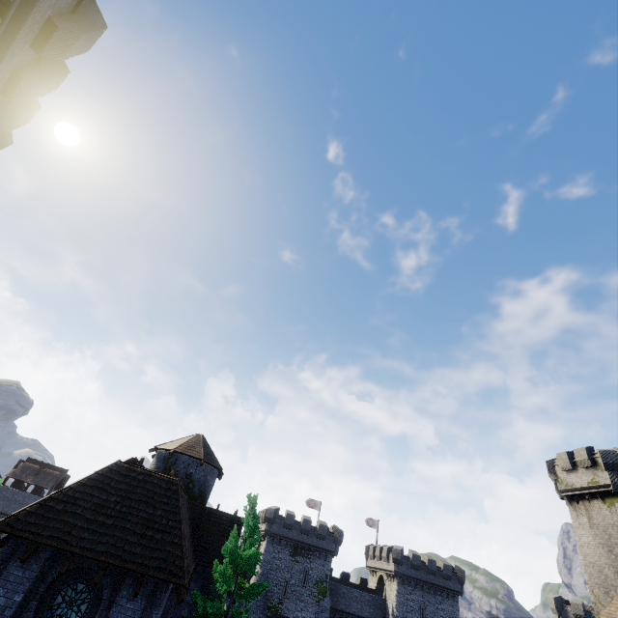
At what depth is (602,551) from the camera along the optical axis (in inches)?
1145

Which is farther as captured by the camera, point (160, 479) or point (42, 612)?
point (160, 479)

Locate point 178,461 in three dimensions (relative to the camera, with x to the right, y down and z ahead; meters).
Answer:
(-10.27, 11.94, 24.25)

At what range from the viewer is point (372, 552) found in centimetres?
5166

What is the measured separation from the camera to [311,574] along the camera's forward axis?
4247 cm

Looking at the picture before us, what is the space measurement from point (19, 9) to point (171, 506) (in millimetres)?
16984

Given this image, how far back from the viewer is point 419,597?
44125 millimetres

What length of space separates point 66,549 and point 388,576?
2056 inches

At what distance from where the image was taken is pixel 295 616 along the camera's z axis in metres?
39.6

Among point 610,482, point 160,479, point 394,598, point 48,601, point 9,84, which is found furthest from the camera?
point 394,598

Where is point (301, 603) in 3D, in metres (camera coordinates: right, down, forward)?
(-0.95, 38.54, 40.50)

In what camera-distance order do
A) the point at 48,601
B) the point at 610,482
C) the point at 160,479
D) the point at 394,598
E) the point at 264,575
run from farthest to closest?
1. the point at 394,598
2. the point at 264,575
3. the point at 610,482
4. the point at 160,479
5. the point at 48,601

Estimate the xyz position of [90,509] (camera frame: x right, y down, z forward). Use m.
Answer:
(-8.76, 8.02, 12.38)

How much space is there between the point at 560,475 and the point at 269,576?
125 ft

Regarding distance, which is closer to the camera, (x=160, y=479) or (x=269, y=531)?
(x=160, y=479)

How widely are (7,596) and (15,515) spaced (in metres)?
2.37

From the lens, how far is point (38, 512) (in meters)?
11.7

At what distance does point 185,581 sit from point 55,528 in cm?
521

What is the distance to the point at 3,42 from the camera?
8.03 meters

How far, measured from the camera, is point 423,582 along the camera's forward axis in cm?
4488

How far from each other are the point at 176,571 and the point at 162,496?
3098 millimetres

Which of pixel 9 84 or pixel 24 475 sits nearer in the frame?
pixel 9 84

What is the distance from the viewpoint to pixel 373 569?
50781mm
